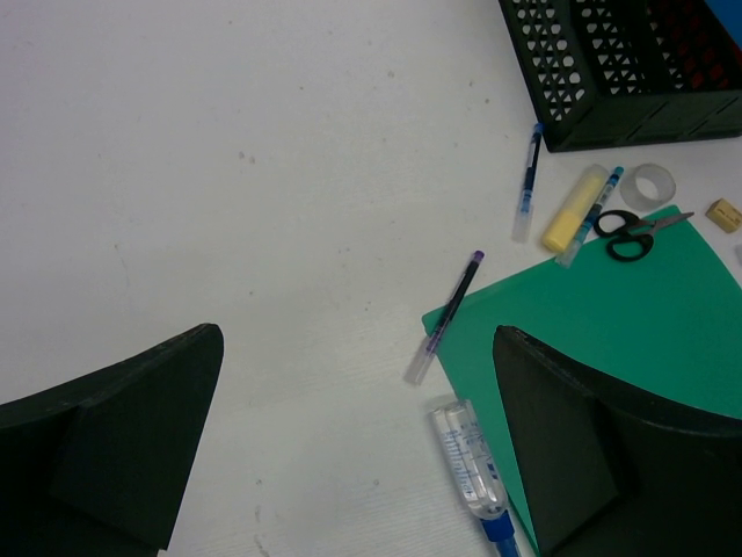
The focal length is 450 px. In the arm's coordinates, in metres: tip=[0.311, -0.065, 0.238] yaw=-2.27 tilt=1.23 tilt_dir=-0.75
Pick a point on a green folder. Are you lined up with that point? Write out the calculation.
Green folder: at (655, 322)
Spot straight below the gripper: (327, 400)
Offset right in the image ~ 0.312 m
Offset up in the image ~ 0.075 m
Image right, in the arm's axes = (cos(yaw), sin(yaw)) = (cos(-2.27), sin(-2.27)) = (-0.644, -0.765)
Image up, in the arm's axes = (-sin(yaw), cos(yaw)) = (0.765, -0.644)
Move = offset right * image right + offset up * image up = 0.312 * (-0.644, -0.765) + 0.075 * (0.765, -0.644) = (-0.144, -0.287) m
Target = tip + move = (0.311, -0.065) + (-0.144, -0.287) = (0.167, -0.352) m
Length of the move = sqrt((-0.144)**2 + (-0.287)**2) = 0.321 m
Lined up (within 0.02 m)? 0.321 >= 0.02, so no
